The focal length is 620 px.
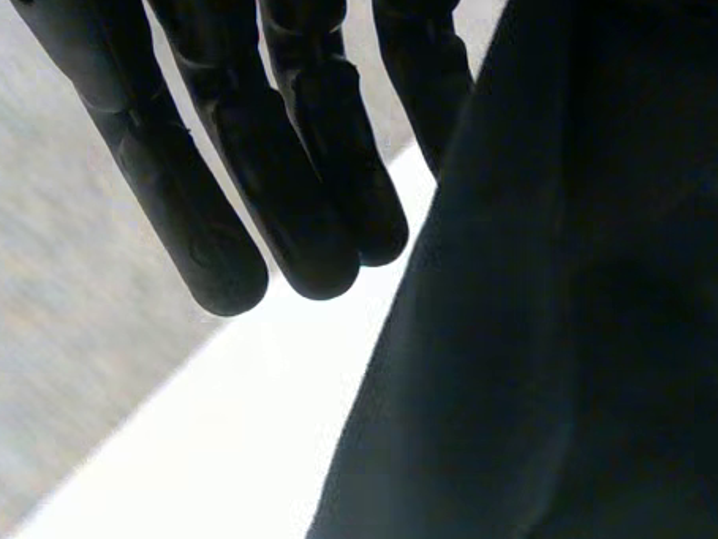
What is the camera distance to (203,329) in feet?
2.24

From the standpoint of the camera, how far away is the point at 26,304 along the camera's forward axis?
61.3cm

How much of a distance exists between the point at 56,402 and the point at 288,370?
28.3 cm

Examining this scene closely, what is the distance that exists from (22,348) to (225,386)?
0.704 ft

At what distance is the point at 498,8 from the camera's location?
29.97 inches

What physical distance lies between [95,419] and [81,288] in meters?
0.14

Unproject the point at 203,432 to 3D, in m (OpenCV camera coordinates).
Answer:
(-0.133, 0.140, 0.532)

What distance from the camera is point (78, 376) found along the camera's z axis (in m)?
0.64

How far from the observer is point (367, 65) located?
2.326 feet

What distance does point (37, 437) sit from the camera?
2.083 ft

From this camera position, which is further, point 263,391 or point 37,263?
point 37,263

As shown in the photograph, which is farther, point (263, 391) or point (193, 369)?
point (193, 369)

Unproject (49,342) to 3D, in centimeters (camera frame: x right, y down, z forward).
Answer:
(-30.6, 7.3, 62.6)

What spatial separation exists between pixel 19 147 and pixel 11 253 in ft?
0.33

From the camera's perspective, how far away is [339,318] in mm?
521

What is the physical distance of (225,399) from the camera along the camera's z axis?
0.55 metres
